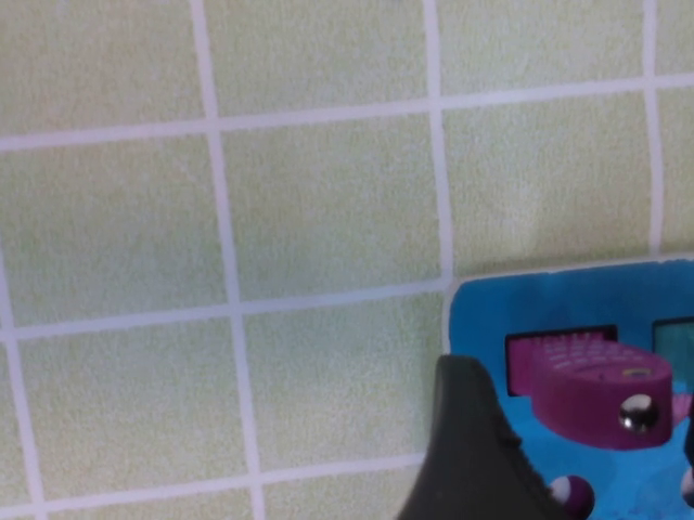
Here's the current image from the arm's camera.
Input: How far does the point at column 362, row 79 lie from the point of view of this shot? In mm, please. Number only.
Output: 143
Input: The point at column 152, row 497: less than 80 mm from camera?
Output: No
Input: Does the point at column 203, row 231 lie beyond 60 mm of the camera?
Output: Yes
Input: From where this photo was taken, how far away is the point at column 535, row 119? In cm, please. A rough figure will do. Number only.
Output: 15
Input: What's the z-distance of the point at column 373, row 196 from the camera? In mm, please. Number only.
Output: 146
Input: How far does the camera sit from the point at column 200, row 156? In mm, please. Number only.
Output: 143
